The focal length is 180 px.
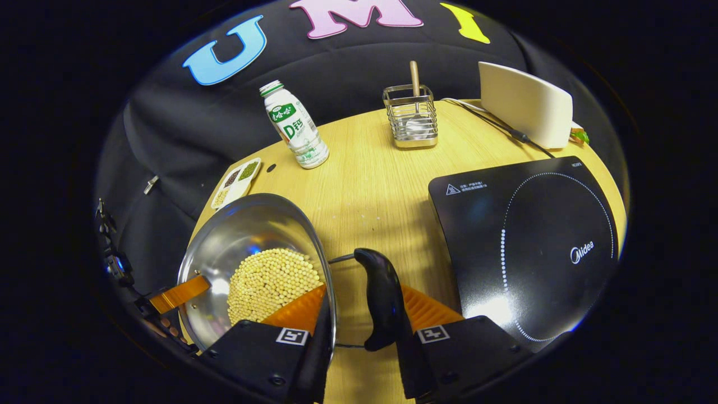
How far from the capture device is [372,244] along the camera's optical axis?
0.193 meters

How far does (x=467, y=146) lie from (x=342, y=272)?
11.26 inches

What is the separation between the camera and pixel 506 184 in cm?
12.8

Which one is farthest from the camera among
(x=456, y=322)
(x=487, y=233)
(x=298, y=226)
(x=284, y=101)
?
(x=284, y=101)

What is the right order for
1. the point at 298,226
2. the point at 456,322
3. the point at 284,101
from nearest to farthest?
the point at 456,322
the point at 298,226
the point at 284,101

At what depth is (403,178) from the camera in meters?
0.244

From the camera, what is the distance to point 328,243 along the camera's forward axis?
0.212 metres

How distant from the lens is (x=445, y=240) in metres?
0.125

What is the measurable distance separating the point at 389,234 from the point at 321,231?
8.8 centimetres

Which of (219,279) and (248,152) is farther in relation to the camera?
(248,152)

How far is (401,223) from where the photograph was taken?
200mm

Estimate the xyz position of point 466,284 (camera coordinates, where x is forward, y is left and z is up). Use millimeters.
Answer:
(96, -73, -60)

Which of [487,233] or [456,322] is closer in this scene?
[456,322]

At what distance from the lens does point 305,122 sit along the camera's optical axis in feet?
0.862

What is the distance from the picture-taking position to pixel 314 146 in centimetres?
30.0

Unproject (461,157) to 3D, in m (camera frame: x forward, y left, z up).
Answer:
(0.235, -0.156, 0.084)

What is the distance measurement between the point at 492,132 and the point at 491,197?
245mm

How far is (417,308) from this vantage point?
0.091m

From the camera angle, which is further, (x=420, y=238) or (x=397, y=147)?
(x=397, y=147)

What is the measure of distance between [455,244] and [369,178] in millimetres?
174

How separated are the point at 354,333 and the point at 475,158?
30.2cm

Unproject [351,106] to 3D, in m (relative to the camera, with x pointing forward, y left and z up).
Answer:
(0.503, 0.027, 0.369)

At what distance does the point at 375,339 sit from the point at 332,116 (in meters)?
0.627
